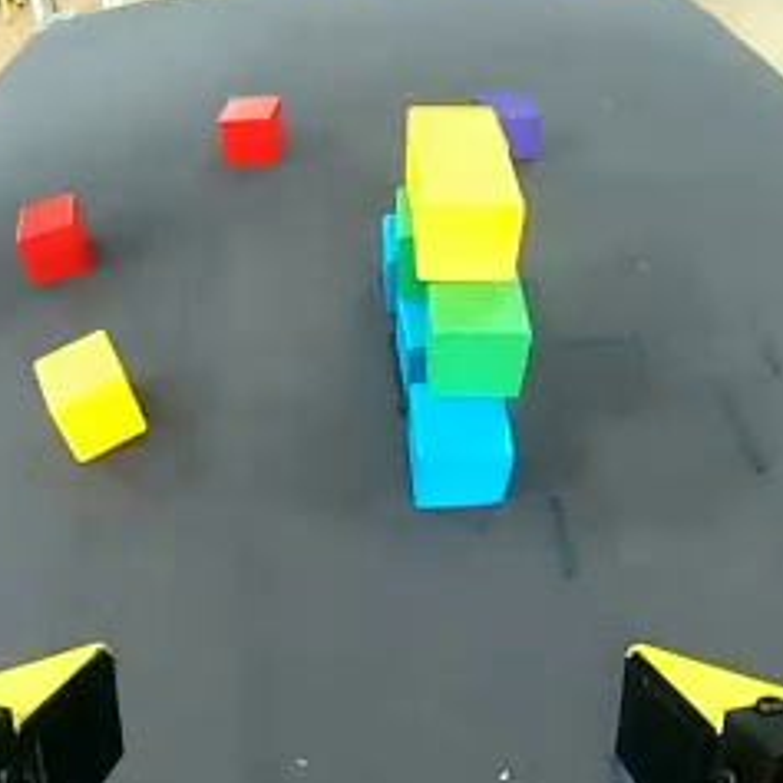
Is the purple cube near (517,107)'s pixel x-coordinate less than half the image width? Return JSON. Answer: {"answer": "no"}
Is it wrong to say that the blue cube near (457,434) sits left of the red cube near (54,239) from the camera's point of view? Return JSON. Answer: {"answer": "yes"}
If I push the red cube near (54,239) from its right side, will it move away from the centre or toward the centre of the photo? Return JSON. Answer: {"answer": "away from the centre"}
